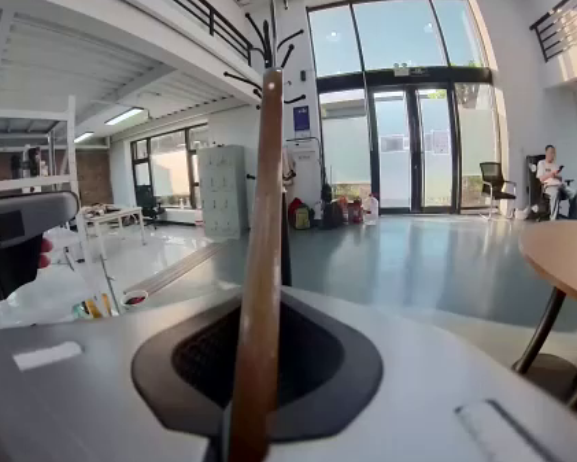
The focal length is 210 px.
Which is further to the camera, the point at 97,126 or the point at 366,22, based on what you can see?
the point at 97,126

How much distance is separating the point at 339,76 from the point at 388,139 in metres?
1.42

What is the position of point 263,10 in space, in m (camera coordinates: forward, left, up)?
(2.558, 0.391, 4.152)

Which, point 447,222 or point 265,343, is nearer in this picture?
point 265,343

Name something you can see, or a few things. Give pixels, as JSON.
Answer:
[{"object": "hanger", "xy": [262, 252]}]

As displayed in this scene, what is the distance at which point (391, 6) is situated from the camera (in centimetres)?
221.1

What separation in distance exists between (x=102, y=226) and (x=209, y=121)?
3.74m

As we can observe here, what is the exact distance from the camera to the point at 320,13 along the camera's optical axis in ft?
8.49

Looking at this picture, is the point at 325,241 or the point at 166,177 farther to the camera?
the point at 166,177

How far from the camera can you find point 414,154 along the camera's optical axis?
3.17m

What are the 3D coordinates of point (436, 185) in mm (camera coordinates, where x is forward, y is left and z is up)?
(3243, -2637, 685)

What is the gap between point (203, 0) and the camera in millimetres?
1545

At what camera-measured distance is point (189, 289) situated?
1979 millimetres

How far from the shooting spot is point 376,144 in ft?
10.71

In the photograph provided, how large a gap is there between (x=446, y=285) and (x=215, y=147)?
373.3cm

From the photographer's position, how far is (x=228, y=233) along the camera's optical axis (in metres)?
3.74

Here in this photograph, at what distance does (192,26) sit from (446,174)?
433.5cm

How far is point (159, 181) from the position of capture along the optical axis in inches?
179.09
